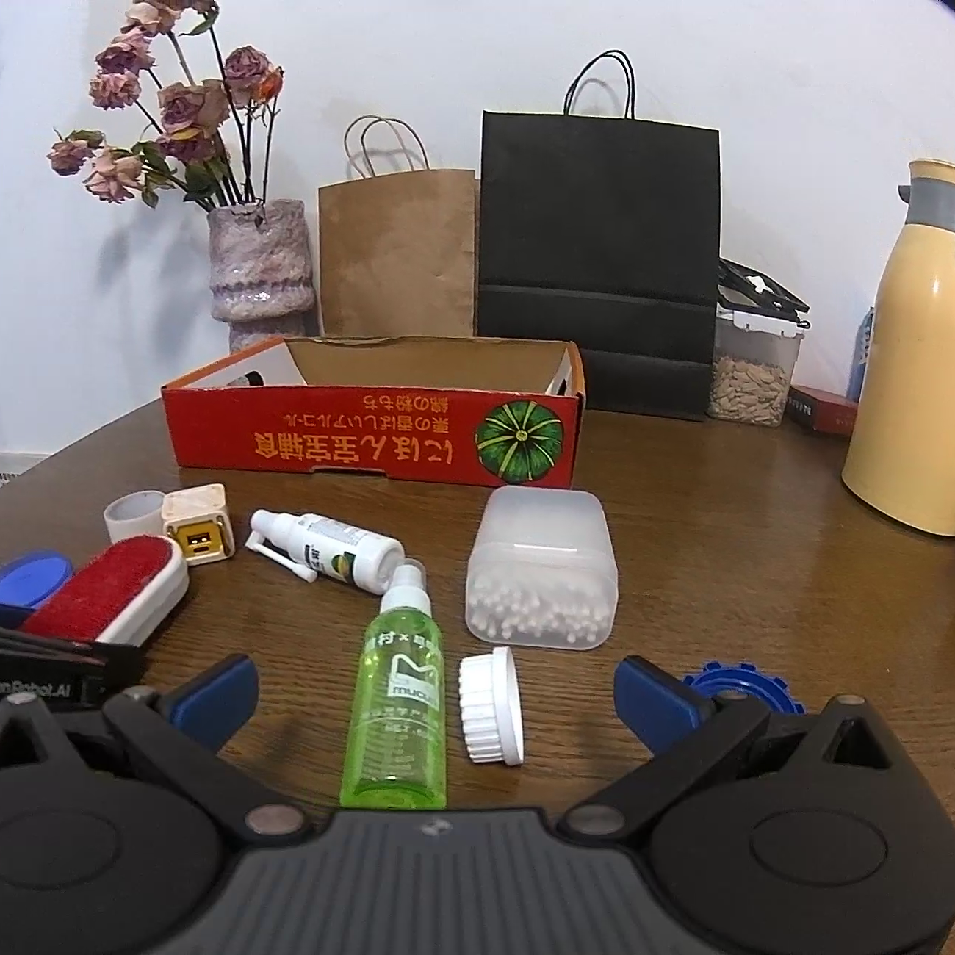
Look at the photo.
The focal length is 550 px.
What's the range from the camera to the black paper bag at (599,258)? (Unit: centimetres)
48.8
Could you tell me the width of the cotton swab box at (543,566)? (Unit: centimetres)
6.4
From where the camera stands, is the cotton swab box at (543,566) or the brown paper bag at (397,250) closer?
cotton swab box
Please compare the green spray bottle and the seed jar and say which is nearer to the camera.
green spray bottle
